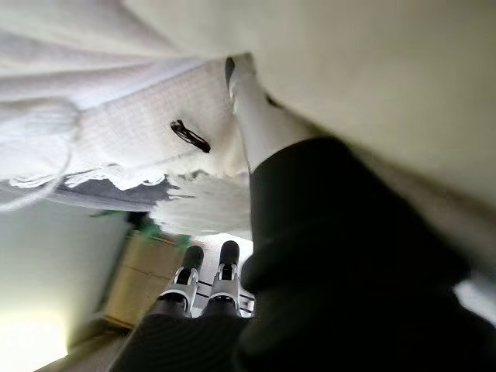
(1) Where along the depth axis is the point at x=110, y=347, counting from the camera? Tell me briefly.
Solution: About 1.146 meters.
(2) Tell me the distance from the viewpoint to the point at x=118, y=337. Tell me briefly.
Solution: 1.173 meters or so.
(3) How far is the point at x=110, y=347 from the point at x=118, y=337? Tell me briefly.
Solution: I get 0.051 meters.
